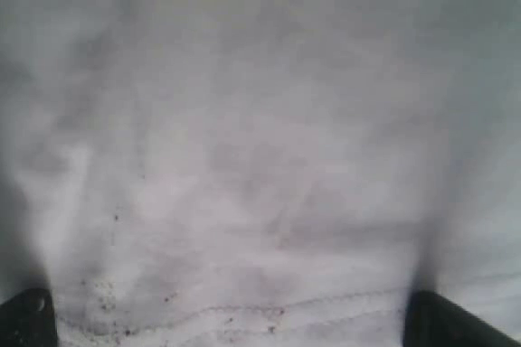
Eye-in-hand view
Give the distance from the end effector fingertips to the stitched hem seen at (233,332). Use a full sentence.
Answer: The stitched hem seen at (233,332) lies roughly 0.004 metres from the fingertips.
